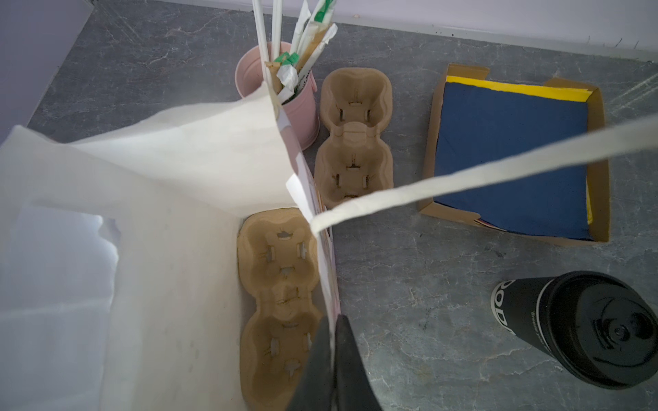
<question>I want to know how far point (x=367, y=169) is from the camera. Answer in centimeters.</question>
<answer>~35 centimeters</answer>
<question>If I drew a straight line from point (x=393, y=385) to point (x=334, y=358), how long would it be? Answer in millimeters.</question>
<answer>~297 millimeters</answer>
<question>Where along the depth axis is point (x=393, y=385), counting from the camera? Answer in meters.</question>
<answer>~0.29 meters</answer>
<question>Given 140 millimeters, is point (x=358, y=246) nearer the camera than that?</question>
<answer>No</answer>
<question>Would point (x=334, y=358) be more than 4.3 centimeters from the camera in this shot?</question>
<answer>Yes</answer>
